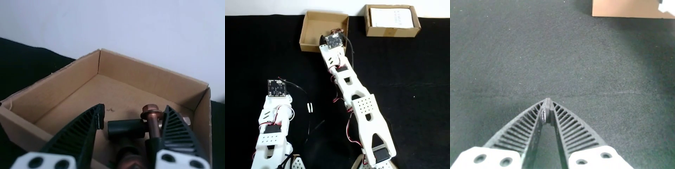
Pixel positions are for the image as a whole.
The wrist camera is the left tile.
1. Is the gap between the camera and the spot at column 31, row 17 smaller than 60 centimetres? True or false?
True
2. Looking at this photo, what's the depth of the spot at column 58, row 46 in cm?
~29.5 centimetres
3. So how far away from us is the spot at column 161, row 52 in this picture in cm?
~24.0 centimetres
